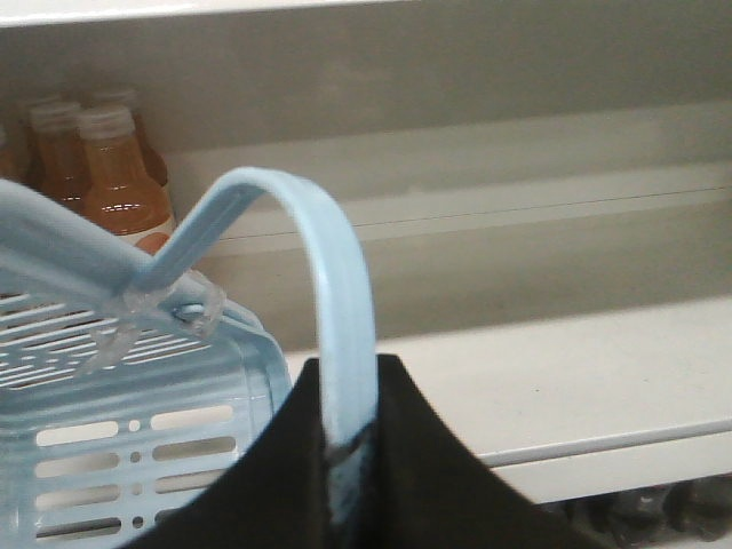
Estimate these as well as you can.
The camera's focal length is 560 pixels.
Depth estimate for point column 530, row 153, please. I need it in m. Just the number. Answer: 0.651
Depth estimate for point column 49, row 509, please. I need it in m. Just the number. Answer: 0.307
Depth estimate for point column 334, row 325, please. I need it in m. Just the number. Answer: 0.092
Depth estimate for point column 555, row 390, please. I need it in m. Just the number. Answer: 0.417
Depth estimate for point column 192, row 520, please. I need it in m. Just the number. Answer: 0.068
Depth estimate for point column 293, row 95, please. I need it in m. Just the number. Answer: 0.586
